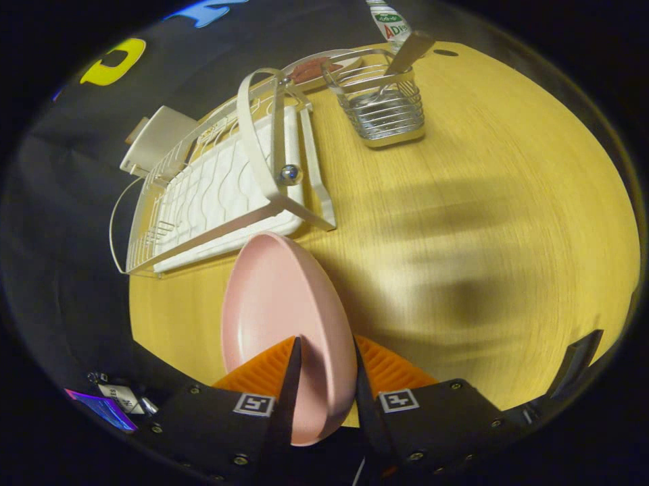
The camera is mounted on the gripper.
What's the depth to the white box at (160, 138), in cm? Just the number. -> 35.3
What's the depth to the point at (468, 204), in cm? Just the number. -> 15.3
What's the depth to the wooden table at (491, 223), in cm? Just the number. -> 14.0
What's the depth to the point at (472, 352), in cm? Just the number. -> 11.5
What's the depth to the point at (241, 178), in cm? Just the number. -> 29.4
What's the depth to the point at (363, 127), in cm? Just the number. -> 18.9
